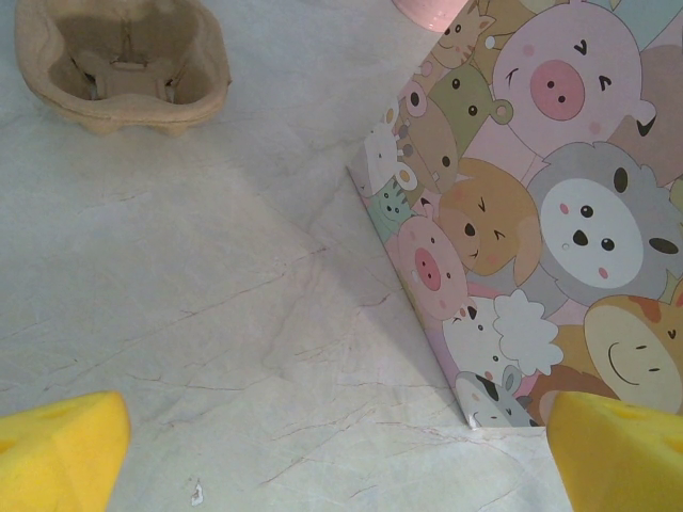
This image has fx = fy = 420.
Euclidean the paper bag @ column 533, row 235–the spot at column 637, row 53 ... 0.083m.
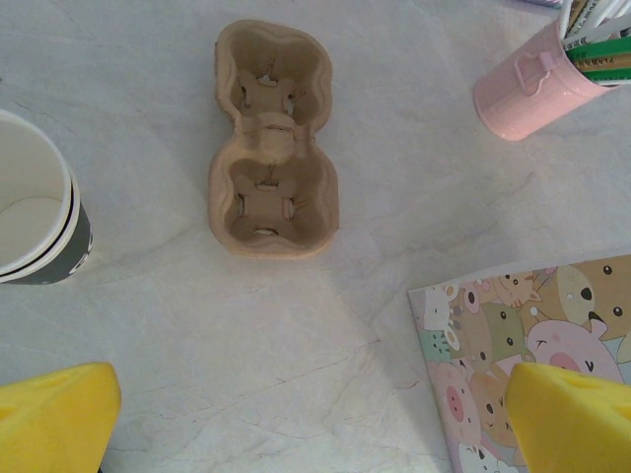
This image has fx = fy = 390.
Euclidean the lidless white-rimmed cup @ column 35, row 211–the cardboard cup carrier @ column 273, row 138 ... 0.186m.
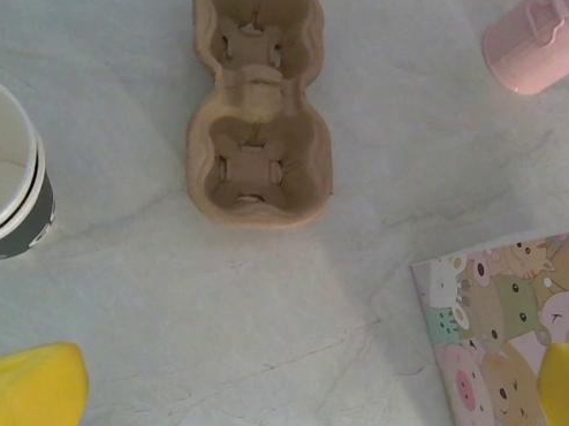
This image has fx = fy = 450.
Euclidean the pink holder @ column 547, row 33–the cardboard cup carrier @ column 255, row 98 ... 0.282m.
